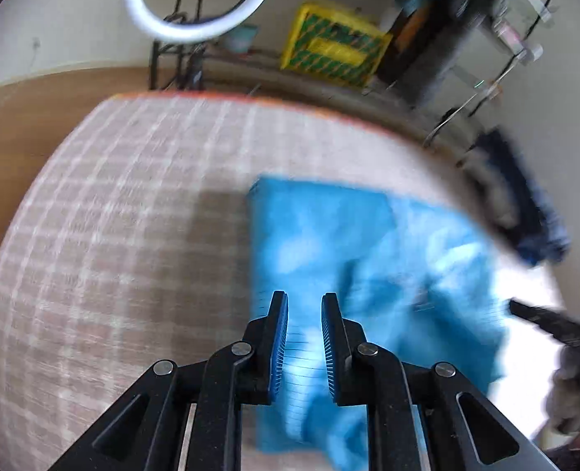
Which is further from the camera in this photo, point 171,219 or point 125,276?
point 171,219

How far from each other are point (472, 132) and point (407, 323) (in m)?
1.29

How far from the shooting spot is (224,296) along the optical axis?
0.21 metres

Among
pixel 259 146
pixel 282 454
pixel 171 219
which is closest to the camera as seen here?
pixel 282 454

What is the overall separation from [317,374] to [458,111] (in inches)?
57.24

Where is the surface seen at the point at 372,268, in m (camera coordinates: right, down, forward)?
(0.071, 0.029, 0.209)

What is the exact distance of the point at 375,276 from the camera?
8.10 inches

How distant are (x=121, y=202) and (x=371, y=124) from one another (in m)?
1.27

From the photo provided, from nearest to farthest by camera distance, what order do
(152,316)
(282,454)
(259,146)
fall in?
(282,454) → (152,316) → (259,146)

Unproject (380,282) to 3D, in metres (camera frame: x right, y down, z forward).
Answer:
(0.076, 0.039, 0.203)

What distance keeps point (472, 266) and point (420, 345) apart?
0.447ft

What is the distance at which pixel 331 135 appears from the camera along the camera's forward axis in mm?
411

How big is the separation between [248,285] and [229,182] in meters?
0.13

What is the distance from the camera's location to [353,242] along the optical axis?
0.727 feet

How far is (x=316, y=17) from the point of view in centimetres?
60.5

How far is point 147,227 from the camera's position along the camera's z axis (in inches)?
8.94

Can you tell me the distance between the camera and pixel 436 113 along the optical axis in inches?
46.81

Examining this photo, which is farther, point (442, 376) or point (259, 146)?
point (259, 146)

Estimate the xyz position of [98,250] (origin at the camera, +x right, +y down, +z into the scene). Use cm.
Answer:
(-18.8, 1.4, 19.7)

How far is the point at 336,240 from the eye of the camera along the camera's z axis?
219mm

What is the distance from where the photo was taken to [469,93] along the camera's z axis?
3.078 ft

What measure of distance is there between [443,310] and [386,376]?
17.7 cm

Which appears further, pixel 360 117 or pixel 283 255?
pixel 360 117
